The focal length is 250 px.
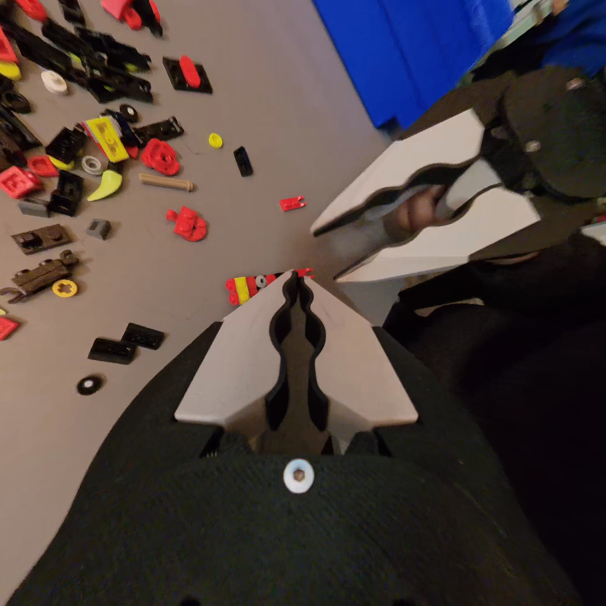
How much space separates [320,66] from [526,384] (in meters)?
0.323

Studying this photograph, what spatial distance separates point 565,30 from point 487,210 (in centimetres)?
246.3

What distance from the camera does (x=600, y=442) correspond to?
14.5 centimetres

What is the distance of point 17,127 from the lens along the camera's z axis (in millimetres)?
105

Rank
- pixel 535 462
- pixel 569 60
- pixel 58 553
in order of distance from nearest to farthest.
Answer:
pixel 58 553, pixel 535 462, pixel 569 60

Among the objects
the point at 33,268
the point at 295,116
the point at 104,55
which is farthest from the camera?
the point at 295,116

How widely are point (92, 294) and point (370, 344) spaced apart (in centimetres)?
12.5

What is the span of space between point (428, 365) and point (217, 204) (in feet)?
0.706

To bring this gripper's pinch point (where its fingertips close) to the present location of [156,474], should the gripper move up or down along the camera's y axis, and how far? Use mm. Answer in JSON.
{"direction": "down", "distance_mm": 51}

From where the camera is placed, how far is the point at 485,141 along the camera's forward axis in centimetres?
13.5

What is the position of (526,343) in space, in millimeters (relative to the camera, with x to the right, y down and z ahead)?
(195, 36, 222)

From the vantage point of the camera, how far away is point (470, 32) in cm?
19.0

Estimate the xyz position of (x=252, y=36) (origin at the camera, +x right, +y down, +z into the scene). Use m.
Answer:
(-0.038, -0.200, 0.190)

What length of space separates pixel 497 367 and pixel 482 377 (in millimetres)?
16

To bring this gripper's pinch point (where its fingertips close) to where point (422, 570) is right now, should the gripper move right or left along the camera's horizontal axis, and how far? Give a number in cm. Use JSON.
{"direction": "right", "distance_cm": 1.8}

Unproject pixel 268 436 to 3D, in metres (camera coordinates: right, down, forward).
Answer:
(-0.022, 0.085, 0.162)

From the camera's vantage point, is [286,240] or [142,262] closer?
[142,262]

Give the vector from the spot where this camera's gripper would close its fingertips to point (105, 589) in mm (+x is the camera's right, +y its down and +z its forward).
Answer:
(-29, 57, -115)

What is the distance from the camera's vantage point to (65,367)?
0.109 m

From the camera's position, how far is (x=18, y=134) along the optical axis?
0.107 m

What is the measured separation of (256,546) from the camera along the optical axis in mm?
41

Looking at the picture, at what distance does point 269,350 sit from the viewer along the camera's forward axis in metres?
0.085

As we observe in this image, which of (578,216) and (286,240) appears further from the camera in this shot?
(286,240)

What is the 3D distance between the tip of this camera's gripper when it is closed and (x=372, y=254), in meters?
0.044

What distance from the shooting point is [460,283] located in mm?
328

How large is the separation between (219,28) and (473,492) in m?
0.272

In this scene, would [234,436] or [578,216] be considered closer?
[234,436]
